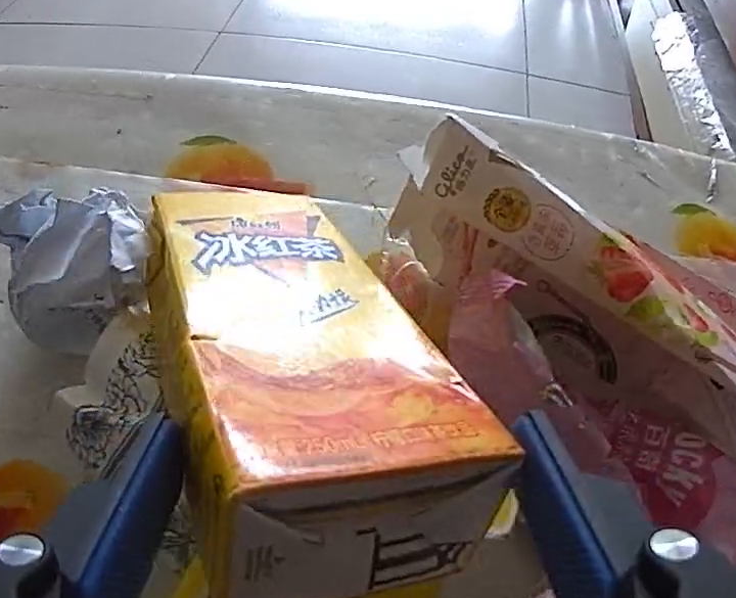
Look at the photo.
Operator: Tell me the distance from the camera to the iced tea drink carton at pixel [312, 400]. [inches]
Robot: 4.0 inches.
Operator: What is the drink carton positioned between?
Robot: The drink carton is between the two blue gripper fingers, with crumpled paper to its left and an opened snack box to its right.
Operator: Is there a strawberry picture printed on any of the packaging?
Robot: Yes, the opened Glico box has a strawberry printed on it.
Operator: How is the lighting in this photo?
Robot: Bright, with glare on shiny surfaces
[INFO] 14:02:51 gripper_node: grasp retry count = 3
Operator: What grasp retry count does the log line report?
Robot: 3 retries
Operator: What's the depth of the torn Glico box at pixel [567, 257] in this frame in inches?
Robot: 7.2 inches.
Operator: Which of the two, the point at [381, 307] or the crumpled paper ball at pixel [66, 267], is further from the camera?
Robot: The crumpled paper ball at pixel [66, 267].
